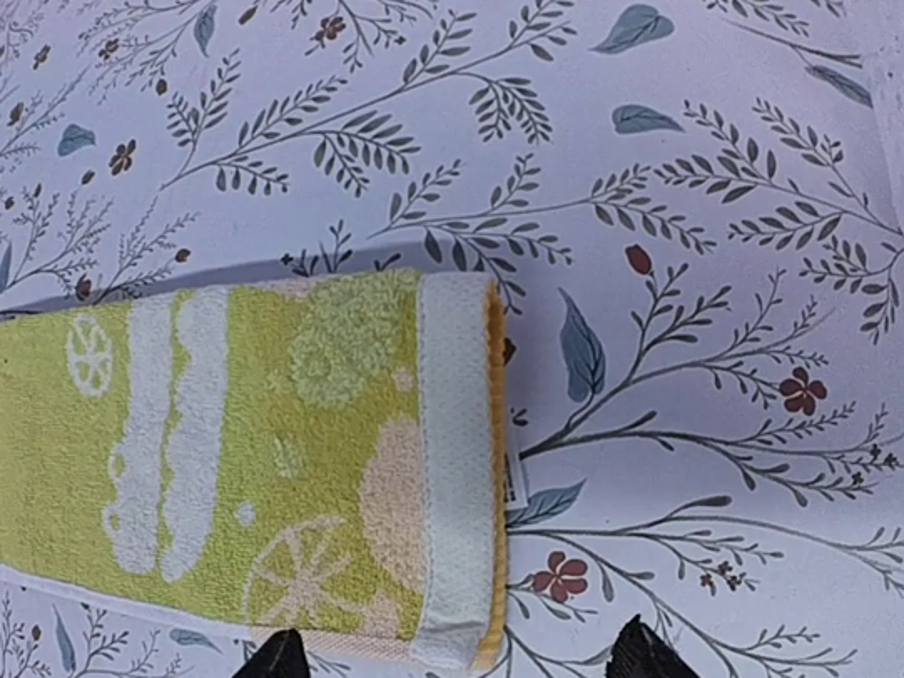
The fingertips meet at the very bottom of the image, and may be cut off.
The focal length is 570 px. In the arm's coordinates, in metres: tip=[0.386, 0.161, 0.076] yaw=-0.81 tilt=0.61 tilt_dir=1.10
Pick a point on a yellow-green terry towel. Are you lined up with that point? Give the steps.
Yellow-green terry towel: at (228, 460)
Where the gripper would land, going straight down: (508, 574)
Gap right in the picture ≈ -0.093 m
Gap up in the picture ≈ 0.033 m
Picture right, in the arm's axes = (cos(yaw), sin(yaw)) = (cos(-0.81), sin(-0.81)) = (0.689, -0.724)
Picture up, in the arm's axes = (-sin(yaw), cos(yaw)) = (0.724, 0.689)
Move = gap right × picture right + gap up × picture up = -0.093 × (0.689, -0.724) + 0.033 × (0.724, 0.689) = (-0.040, 0.090) m
Goal = tip + move = (0.386, 0.161) + (-0.040, 0.090) = (0.346, 0.251) m
Length of the move = √((-0.040)² + 0.090²) = 0.098 m
Lined up (within 0.02 m)? 0.098 ≥ 0.02, so no
